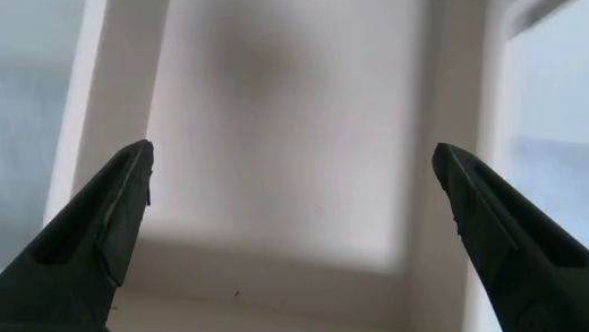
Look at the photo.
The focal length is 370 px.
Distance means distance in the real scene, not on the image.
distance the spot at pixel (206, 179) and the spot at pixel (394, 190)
0.213 m

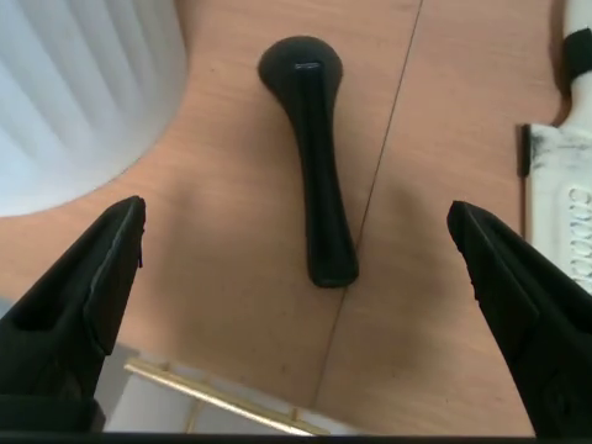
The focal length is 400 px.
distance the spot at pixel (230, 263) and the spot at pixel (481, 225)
0.124 m

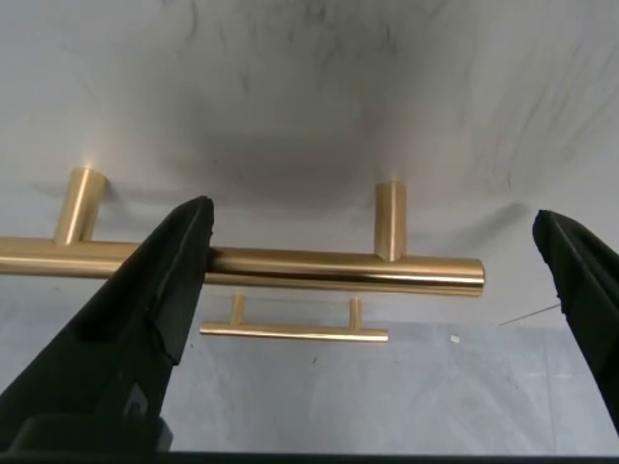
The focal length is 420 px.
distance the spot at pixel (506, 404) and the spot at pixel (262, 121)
0.520 m

